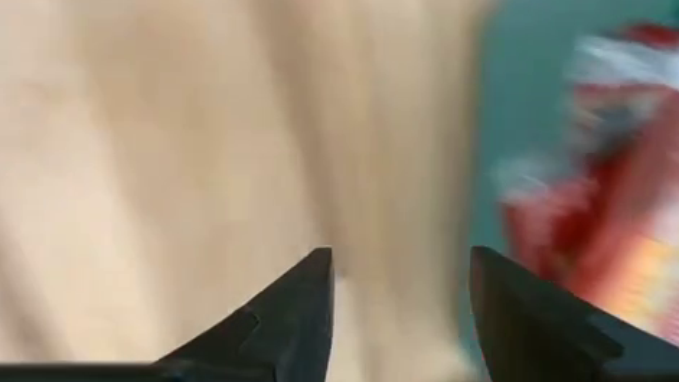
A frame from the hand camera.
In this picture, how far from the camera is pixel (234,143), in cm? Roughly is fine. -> approximately 21 cm
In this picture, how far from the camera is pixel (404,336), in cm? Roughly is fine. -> approximately 28 cm
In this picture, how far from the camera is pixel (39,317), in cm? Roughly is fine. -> approximately 20 cm
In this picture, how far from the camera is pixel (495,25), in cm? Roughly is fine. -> approximately 24 cm
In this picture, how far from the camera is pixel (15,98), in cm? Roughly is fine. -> approximately 17 cm
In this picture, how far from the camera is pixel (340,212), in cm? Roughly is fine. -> approximately 24 cm
